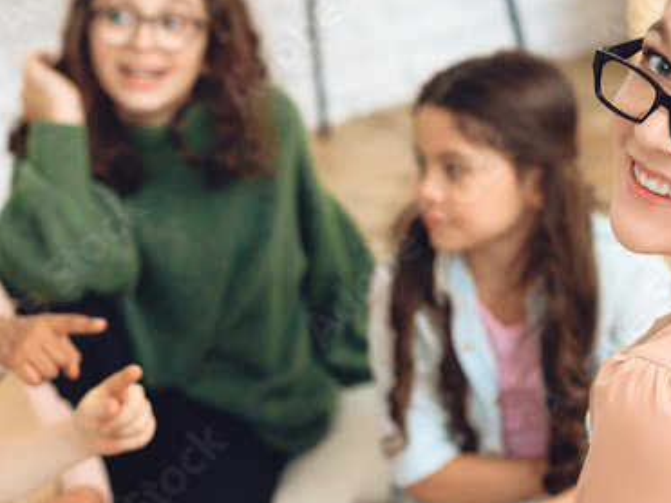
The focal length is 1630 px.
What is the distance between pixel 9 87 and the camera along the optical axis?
3.36 m

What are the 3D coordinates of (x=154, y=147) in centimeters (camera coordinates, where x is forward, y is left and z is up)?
(205, 23, 13)

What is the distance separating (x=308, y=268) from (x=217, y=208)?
0.18 metres

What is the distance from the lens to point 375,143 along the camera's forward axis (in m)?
3.64

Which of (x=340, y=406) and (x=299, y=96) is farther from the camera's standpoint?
(x=299, y=96)

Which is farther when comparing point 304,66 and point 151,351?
point 304,66

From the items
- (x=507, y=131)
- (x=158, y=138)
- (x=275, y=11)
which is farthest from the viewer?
(x=275, y=11)

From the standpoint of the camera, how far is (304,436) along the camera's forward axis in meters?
2.12

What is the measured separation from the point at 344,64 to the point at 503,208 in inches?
82.9

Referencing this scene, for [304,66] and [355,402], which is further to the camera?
[304,66]

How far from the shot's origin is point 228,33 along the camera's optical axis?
2012 millimetres

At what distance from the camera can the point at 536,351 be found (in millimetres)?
1793

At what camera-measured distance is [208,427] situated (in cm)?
206

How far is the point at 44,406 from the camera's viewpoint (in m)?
1.85

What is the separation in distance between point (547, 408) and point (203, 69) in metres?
0.60

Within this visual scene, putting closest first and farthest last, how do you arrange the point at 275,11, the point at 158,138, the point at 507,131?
1. the point at 507,131
2. the point at 158,138
3. the point at 275,11

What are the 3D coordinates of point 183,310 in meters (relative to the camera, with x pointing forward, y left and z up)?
(2.07, 0.19, -0.07)

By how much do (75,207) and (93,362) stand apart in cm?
23

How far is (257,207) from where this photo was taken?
2.06 m

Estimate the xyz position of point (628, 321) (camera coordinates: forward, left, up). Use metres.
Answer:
(1.78, -0.31, -0.08)

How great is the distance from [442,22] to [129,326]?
6.62 ft

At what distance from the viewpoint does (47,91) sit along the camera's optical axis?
1.94 metres

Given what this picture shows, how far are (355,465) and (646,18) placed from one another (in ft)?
5.81
